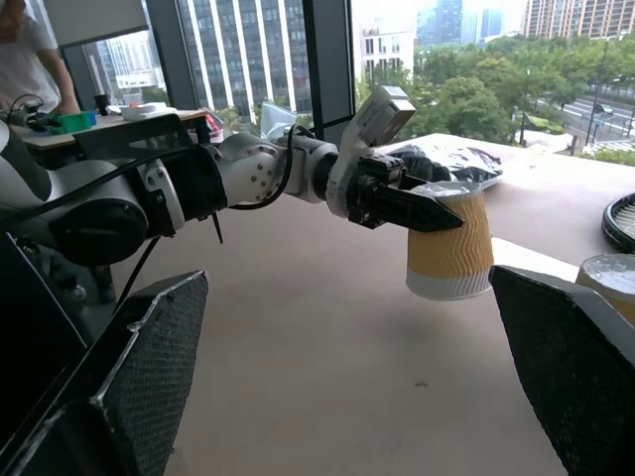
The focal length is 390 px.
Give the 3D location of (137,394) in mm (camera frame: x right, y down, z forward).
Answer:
(-29, 26, 64)

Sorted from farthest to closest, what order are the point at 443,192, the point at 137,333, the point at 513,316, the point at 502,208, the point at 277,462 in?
the point at 502,208
the point at 443,192
the point at 277,462
the point at 513,316
the point at 137,333

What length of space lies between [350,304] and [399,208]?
10.3cm

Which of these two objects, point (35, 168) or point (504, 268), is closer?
point (504, 268)

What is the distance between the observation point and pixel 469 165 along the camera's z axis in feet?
1.85

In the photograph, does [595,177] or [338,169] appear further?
[595,177]

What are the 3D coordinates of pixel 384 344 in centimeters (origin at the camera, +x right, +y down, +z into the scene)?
(5.8, 8.5, 31.2)

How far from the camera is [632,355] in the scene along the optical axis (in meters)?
0.06

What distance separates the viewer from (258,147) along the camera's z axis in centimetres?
36.5

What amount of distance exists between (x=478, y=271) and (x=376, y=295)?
0.10 meters

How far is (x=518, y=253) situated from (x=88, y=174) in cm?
39.5

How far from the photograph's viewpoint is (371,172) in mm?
338

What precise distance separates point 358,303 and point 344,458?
0.496 ft

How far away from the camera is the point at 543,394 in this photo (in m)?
0.08

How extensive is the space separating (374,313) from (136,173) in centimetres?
23.2

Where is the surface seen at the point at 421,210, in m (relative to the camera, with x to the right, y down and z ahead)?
(0.085, -0.021, 0.304)

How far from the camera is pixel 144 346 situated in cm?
6.7

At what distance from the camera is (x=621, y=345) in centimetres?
6.2

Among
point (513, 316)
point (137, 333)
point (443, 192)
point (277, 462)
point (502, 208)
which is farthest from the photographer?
point (502, 208)

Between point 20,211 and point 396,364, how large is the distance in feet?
0.94

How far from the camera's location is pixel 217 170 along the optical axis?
0.34 meters

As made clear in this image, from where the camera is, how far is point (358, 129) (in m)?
0.34

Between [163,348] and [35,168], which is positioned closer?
[163,348]
